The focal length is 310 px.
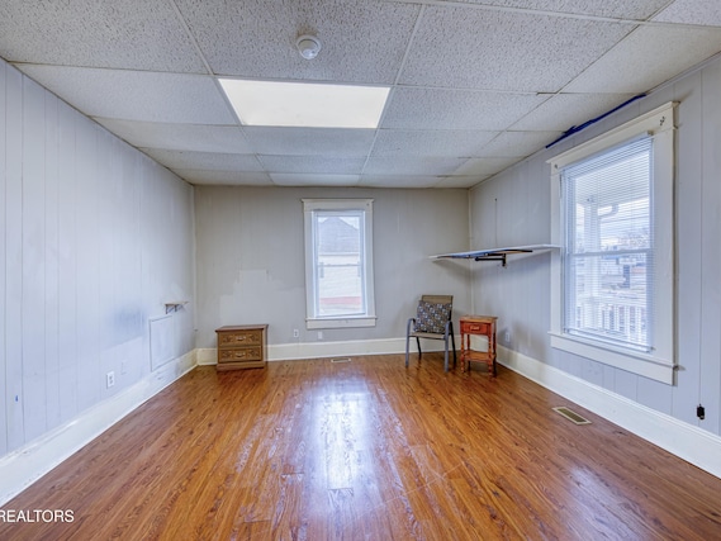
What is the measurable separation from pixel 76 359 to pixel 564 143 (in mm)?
4401

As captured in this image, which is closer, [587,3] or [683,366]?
[587,3]

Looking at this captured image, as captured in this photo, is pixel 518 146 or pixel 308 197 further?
pixel 308 197

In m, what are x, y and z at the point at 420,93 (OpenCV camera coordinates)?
(0.41, -1.21, 2.14)

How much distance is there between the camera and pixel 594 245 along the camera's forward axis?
2.64 metres

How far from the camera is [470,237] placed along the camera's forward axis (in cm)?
473

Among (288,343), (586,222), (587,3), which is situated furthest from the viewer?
(288,343)

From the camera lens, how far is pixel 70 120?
2.28 meters

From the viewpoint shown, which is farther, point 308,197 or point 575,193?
point 308,197

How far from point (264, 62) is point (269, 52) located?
4.0 inches

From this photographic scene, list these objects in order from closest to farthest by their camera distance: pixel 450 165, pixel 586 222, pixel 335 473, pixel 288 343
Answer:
pixel 335 473
pixel 586 222
pixel 450 165
pixel 288 343

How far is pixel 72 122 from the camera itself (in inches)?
90.5

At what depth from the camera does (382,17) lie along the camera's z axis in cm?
149

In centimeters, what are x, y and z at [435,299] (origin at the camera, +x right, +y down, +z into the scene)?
(106, 41, 443)

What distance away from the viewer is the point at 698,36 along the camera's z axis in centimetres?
162

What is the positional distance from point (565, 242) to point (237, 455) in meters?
3.25

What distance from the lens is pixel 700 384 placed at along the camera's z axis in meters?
1.91

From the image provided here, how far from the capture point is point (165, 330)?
3.51 meters

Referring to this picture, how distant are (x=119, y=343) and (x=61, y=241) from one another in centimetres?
102

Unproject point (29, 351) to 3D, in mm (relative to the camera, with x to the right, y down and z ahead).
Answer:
(-1974, 484, 1906)

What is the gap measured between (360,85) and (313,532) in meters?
2.52

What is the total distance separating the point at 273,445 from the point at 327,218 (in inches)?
121

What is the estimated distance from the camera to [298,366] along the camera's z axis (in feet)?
13.3
